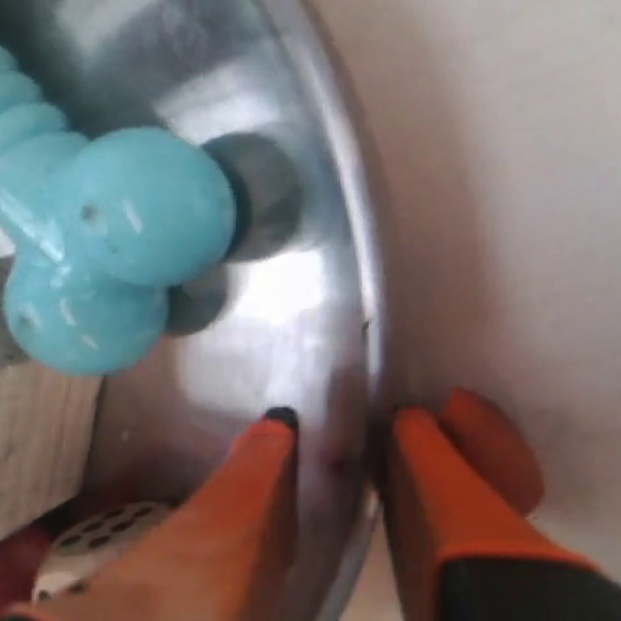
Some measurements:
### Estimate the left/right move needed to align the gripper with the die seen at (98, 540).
5.0cm left.

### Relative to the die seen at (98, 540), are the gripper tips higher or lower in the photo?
Higher.

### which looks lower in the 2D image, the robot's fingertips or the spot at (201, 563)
The spot at (201, 563).

